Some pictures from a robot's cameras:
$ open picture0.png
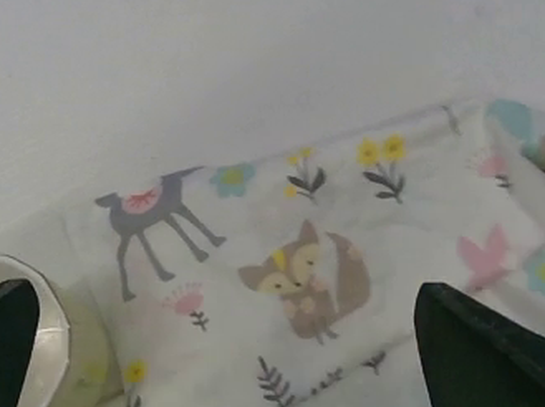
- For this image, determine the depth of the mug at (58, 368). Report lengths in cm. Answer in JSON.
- {"answer_cm": 26.4}
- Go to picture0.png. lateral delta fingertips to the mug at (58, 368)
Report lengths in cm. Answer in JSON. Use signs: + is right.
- {"right_cm": -7.3}
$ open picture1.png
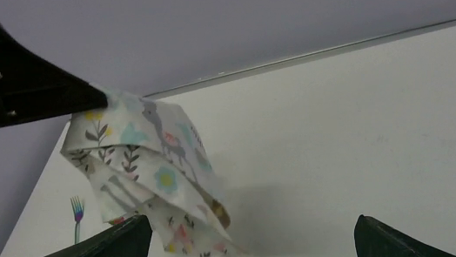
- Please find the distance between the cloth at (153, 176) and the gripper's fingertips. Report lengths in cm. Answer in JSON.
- {"answer_cm": 18.8}
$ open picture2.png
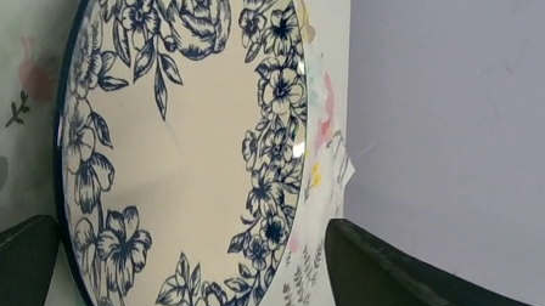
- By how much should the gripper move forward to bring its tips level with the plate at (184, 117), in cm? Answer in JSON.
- {"answer_cm": 8.3}
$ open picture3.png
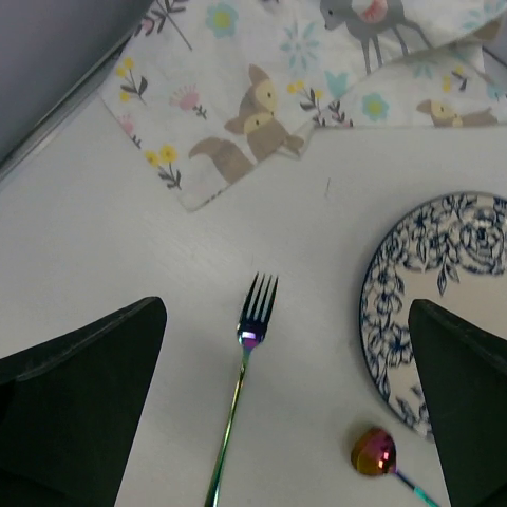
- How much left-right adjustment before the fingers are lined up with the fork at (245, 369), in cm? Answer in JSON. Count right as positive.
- {"right_cm": -4.0}
